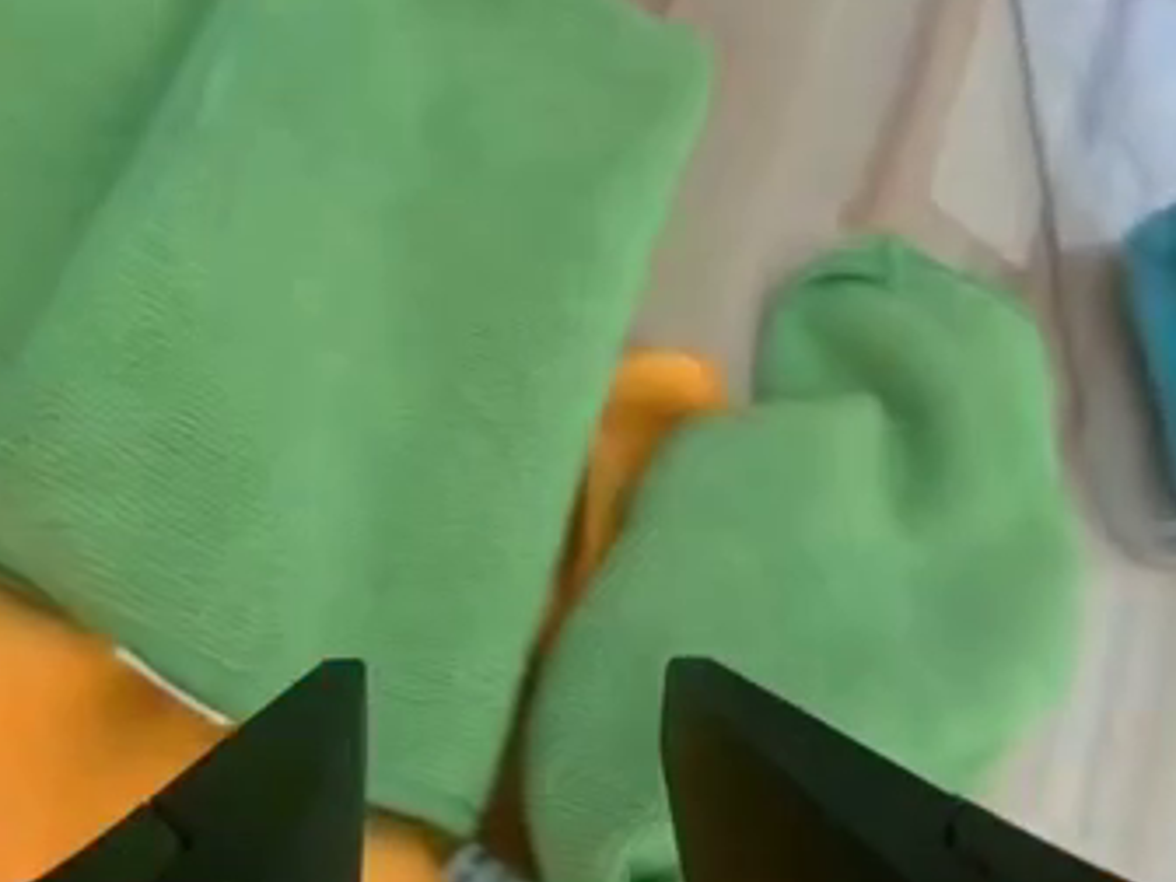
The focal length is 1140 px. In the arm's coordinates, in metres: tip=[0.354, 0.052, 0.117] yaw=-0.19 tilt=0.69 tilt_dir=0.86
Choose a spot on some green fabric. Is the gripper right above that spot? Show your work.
Green fabric: pixel (103, 187)
Spot straight below the gripper: (281, 731)
Gap right in the picture ≈ -0.034 m
Gap up in the picture ≈ 0.099 m
Picture right, in the arm's axes = (cos(yaw), sin(yaw)) = (cos(-0.19), sin(-0.19)) = (0.982, -0.189)
Picture up, in the arm's axes = (-sin(yaw), cos(yaw)) = (0.189, 0.982)
Move = gap right * picture right + gap up * picture up = -0.034 * (0.982, -0.189) + 0.099 * (0.189, 0.982) = (-0.015, 0.104) m
New position = tip + move = (0.354, 0.052) + (-0.015, 0.104) = (0.339, 0.156) m
Distance to move = sqrt((-0.015)^2 + 0.104^2) = 0.105 m
Lined up (within 0.02 m)? 0.105 >= 0.02, so no
